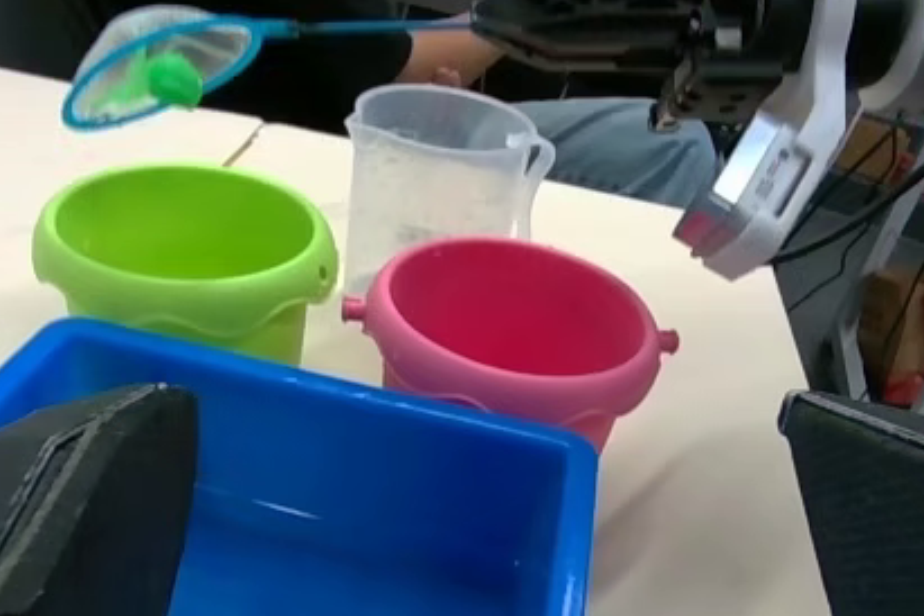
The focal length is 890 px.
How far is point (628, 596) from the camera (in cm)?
35.2
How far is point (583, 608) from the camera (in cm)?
25.4
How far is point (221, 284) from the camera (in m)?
0.338
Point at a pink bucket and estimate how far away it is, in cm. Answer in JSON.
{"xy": [497, 324], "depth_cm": 41.2}
